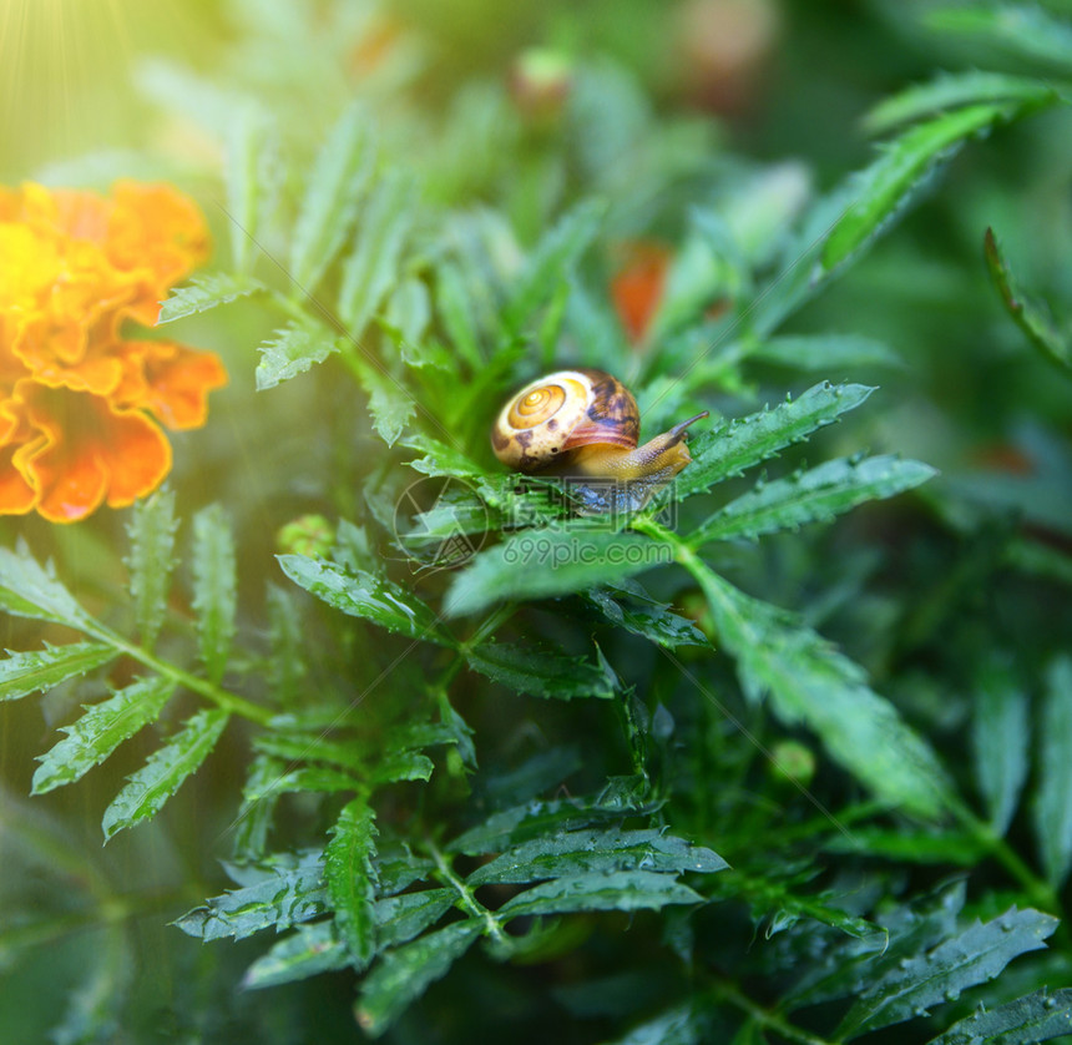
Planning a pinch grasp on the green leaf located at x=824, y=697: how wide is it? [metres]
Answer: The span of the green leaf located at x=824, y=697 from edge to edge is 0.010 m.
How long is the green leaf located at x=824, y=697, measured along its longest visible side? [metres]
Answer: The span of the green leaf located at x=824, y=697 along its longest direction is 0.039 m.
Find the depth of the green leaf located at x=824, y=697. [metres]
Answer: The distance between the lens and the green leaf located at x=824, y=697 is 0.132 m.
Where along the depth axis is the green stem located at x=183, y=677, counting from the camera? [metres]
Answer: The scene depth at the green stem located at x=183, y=677 is 0.163 m.
